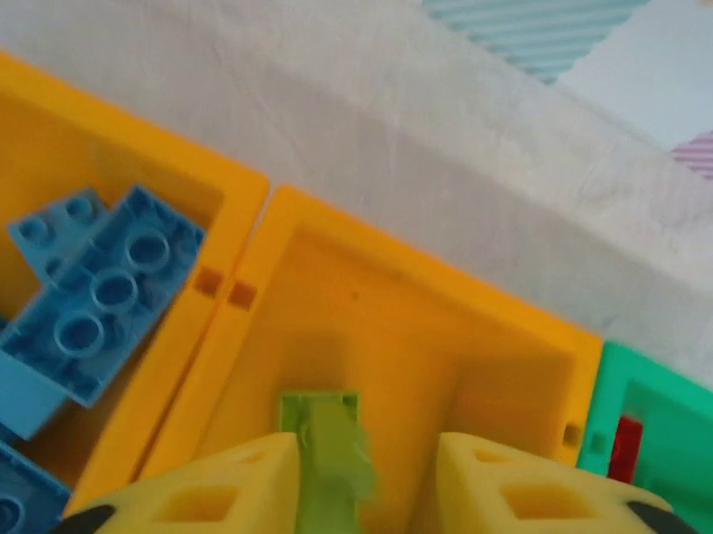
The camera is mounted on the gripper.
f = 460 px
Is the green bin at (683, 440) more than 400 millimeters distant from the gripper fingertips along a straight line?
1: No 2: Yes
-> 1
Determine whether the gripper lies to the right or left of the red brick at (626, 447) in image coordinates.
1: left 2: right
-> 1
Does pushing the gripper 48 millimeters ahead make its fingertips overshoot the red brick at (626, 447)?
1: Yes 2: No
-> 2
